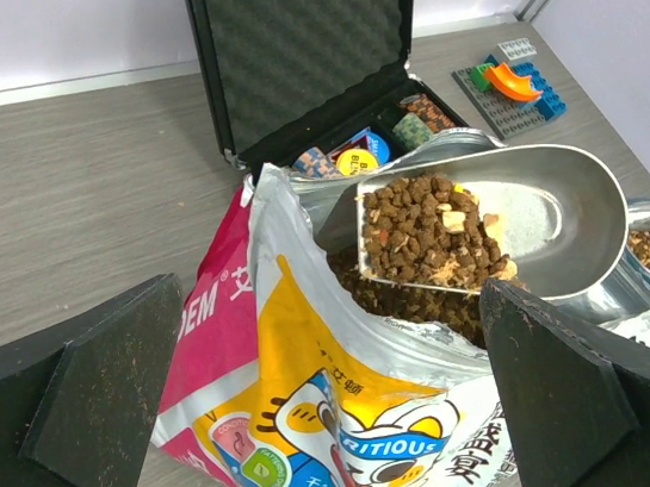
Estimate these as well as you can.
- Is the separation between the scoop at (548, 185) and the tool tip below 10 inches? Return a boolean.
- True
